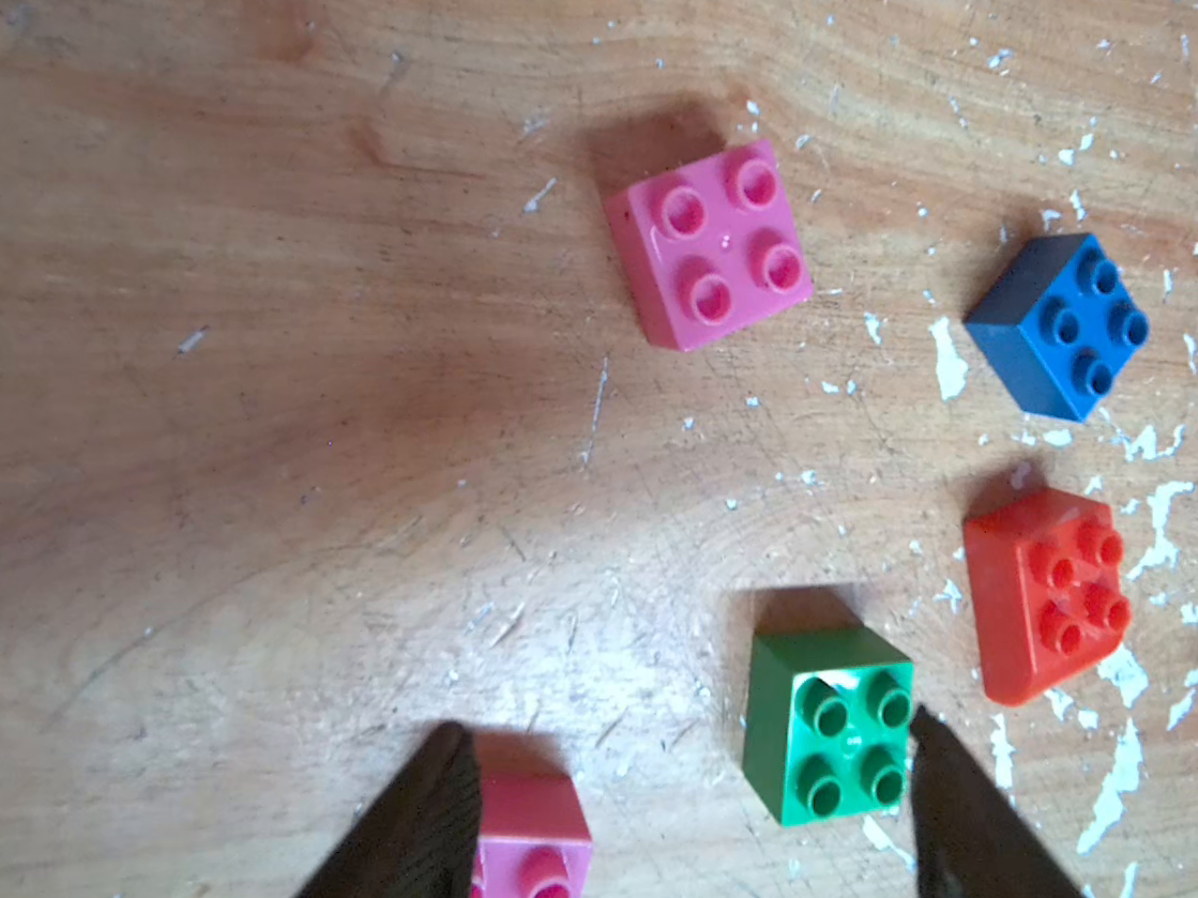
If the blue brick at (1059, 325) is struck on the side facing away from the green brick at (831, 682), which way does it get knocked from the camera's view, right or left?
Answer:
Left
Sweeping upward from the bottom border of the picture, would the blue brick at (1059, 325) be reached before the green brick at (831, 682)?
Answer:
No
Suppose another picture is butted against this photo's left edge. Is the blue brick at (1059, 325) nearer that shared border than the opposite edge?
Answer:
No
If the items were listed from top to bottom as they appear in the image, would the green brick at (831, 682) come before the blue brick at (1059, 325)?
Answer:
No
